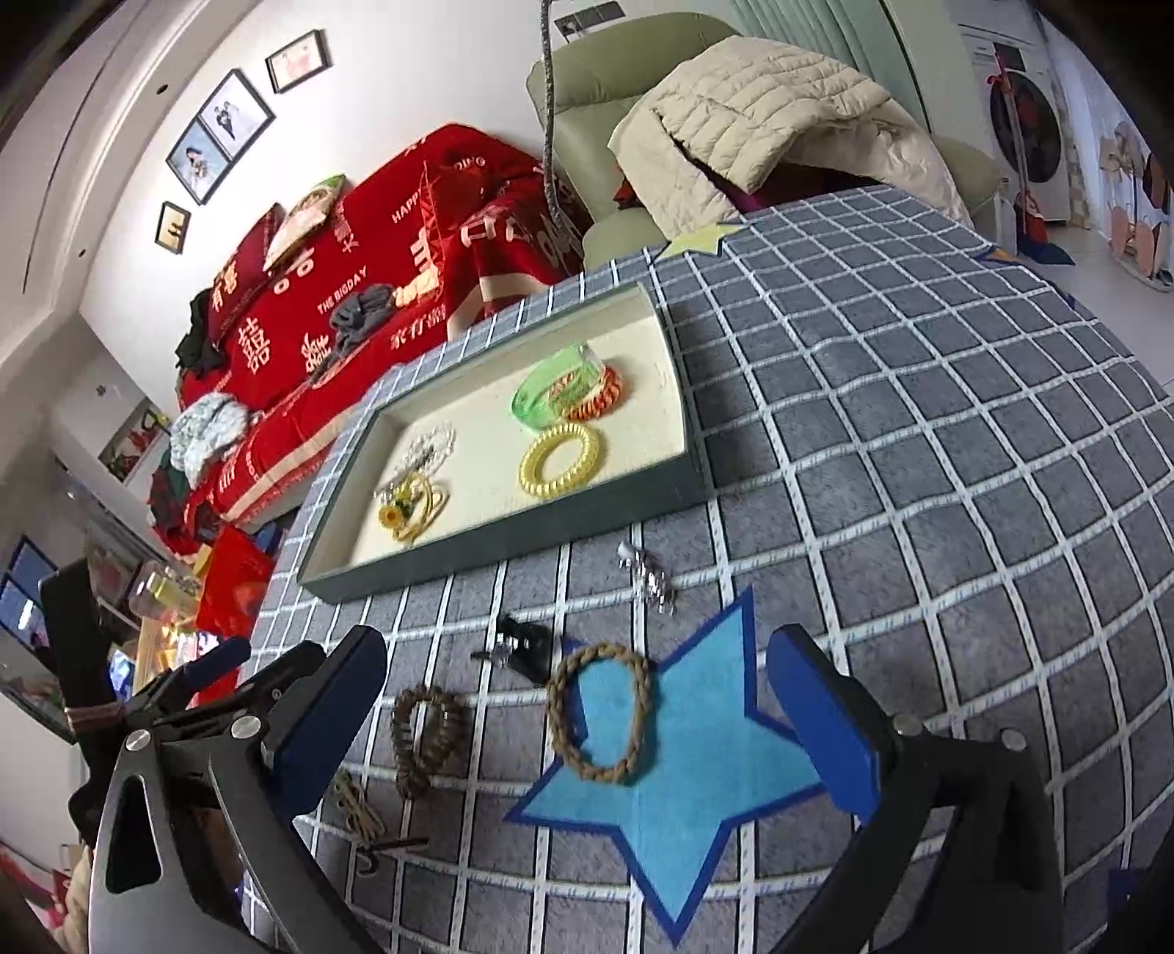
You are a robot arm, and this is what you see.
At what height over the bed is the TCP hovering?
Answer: 6.1 centimeters
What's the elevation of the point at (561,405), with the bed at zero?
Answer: 1.8 centimeters
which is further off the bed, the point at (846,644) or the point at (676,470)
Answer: the point at (676,470)
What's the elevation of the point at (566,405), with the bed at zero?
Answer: 1.6 centimeters
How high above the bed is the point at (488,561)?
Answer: 0.0 centimeters
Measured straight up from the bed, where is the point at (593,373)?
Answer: 2.3 centimeters
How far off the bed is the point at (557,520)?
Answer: 2.1 centimeters
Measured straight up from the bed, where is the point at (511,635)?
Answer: 1.7 centimeters
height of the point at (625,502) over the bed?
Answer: 1.8 centimeters
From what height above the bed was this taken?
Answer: 16.9 centimeters
